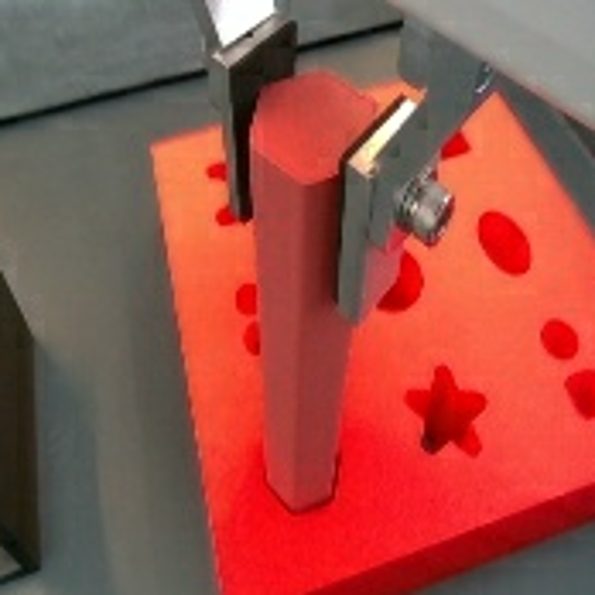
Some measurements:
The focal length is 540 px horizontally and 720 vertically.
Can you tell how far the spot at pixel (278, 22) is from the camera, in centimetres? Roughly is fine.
approx. 14 cm
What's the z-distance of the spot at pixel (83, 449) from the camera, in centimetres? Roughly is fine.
approx. 29 cm
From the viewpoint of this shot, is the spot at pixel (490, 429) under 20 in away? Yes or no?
yes
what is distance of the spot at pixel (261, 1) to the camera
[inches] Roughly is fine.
approx. 5 in
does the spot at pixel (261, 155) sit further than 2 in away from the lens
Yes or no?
yes
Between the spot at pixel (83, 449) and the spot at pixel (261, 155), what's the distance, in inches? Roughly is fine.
approx. 8 in
